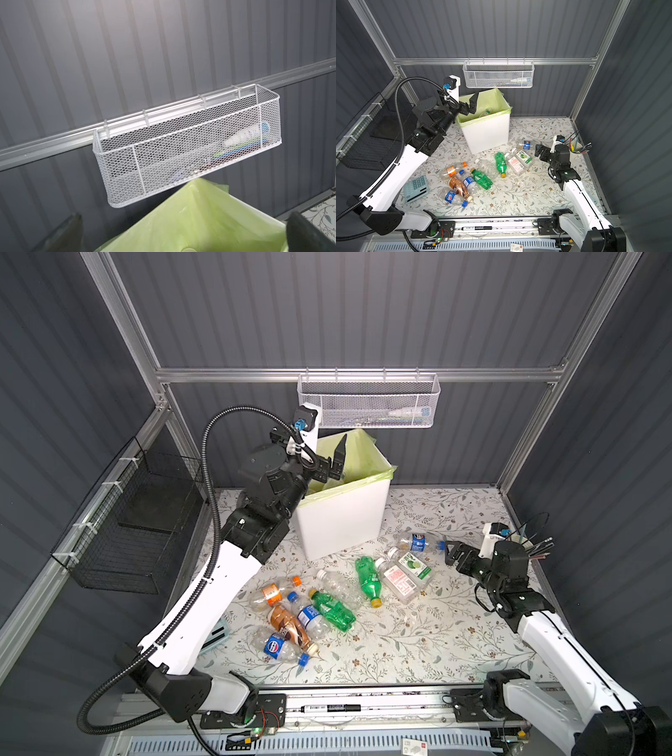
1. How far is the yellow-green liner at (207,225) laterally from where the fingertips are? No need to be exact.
0.06 metres right
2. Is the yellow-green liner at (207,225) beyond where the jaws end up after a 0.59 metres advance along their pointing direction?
No
